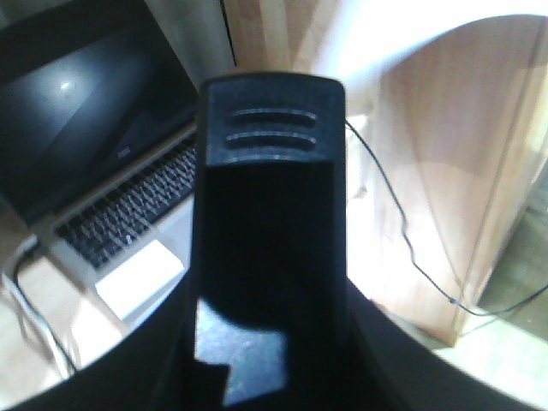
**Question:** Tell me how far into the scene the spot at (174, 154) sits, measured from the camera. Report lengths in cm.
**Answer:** 63.1 cm

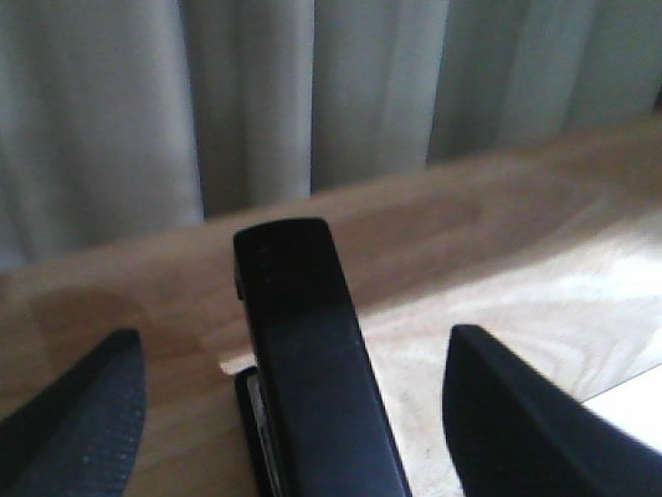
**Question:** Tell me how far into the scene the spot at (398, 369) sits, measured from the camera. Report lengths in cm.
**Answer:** 27.9 cm

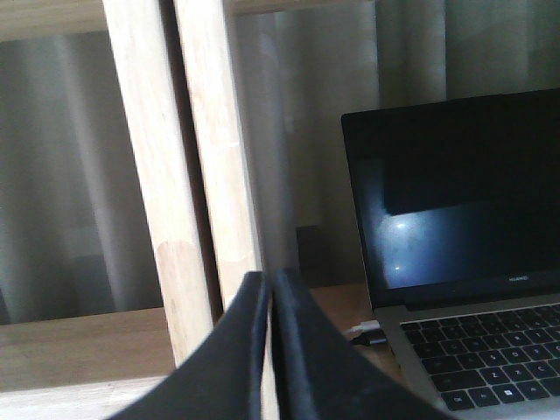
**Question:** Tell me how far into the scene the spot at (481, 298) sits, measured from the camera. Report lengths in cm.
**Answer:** 43.8 cm

